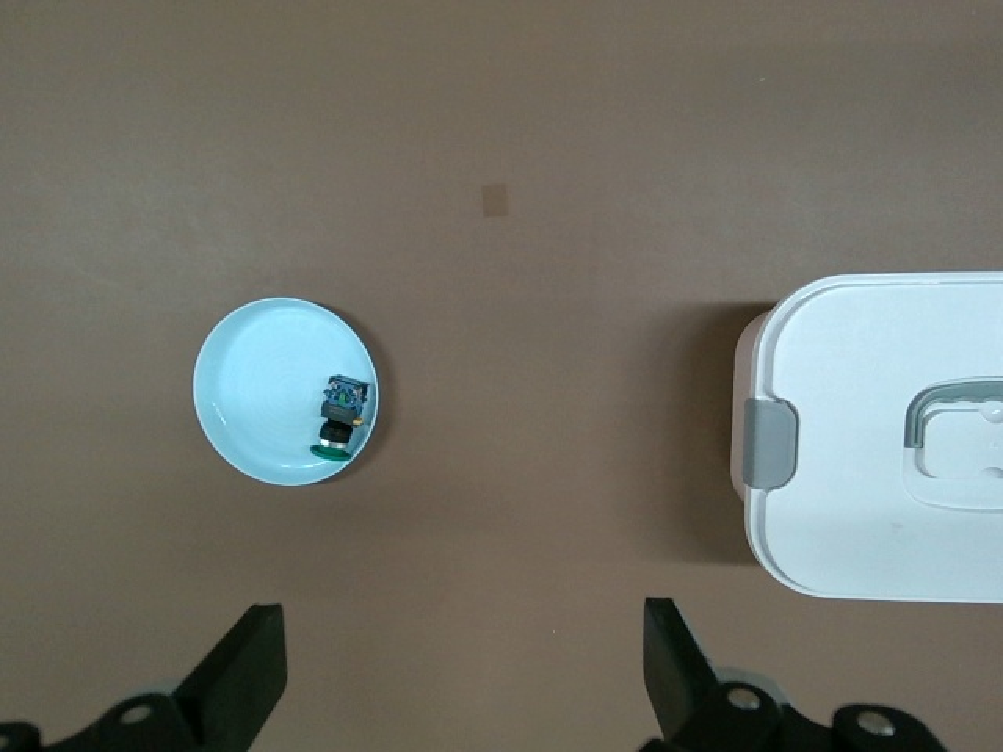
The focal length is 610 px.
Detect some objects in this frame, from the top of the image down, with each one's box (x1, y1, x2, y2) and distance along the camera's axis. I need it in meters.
- white storage box: [732, 273, 1003, 602], 0.426 m
- light blue plate: [193, 298, 379, 486], 0.607 m
- small toy figure: [310, 376, 370, 461], 0.578 m

